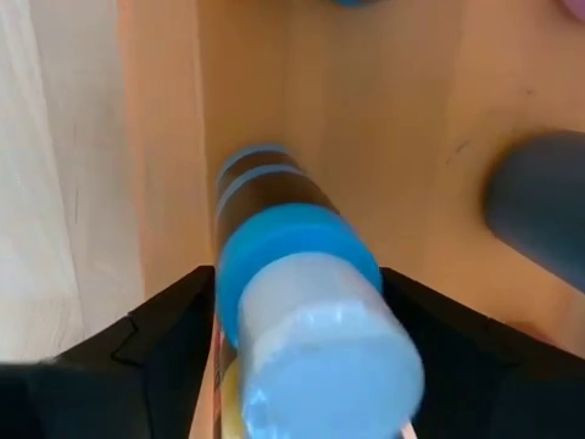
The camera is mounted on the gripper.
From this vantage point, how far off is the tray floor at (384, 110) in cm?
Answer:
14.9
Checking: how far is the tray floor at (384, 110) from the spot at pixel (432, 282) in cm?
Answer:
8.1
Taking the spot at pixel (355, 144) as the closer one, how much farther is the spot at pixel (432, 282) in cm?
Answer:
3.0
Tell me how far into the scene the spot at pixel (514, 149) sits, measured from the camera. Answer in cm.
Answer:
16.3
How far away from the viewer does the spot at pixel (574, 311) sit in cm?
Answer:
20.3
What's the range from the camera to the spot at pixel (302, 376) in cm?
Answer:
5.6
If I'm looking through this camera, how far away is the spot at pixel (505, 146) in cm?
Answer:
16.4
